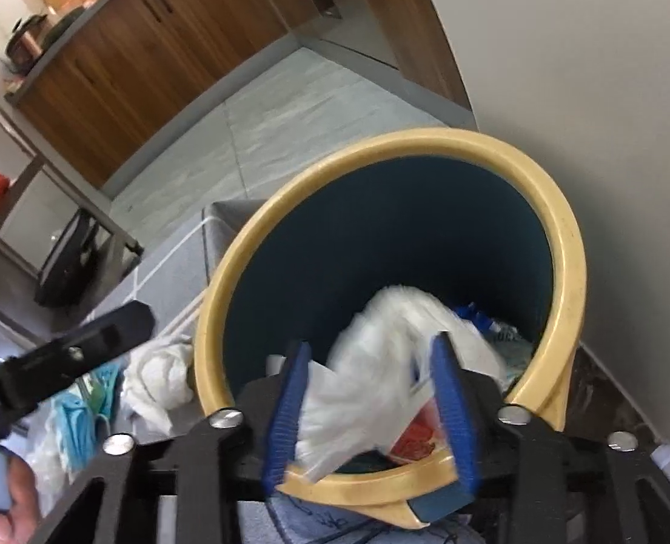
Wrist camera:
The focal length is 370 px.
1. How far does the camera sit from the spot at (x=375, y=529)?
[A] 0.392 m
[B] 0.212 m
B
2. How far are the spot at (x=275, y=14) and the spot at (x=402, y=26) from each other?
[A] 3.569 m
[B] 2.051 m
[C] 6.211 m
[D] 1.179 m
D
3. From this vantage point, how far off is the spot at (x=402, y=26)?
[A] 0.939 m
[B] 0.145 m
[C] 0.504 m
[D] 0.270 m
C
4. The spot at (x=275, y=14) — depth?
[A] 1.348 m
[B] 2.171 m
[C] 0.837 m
A
